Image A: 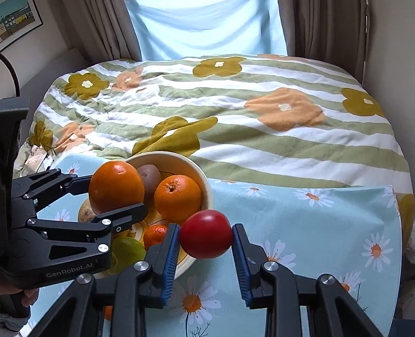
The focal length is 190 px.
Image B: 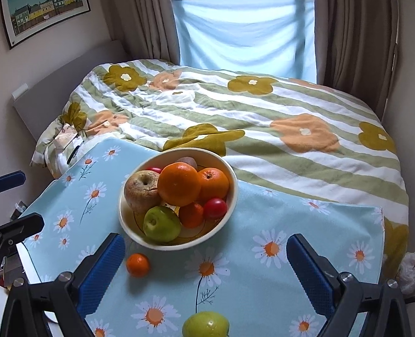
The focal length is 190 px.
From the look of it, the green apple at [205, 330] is 6 inches from the camera.
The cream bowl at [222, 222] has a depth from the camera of 10 inches.
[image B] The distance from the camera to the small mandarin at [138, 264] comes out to 9 inches.
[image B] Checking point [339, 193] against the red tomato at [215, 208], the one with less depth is the red tomato at [215, 208].
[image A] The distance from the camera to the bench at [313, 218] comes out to 8 inches.
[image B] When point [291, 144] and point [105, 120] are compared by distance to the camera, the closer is point [291, 144].
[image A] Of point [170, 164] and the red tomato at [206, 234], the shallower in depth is the red tomato at [206, 234].
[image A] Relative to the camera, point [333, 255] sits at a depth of 7 inches.
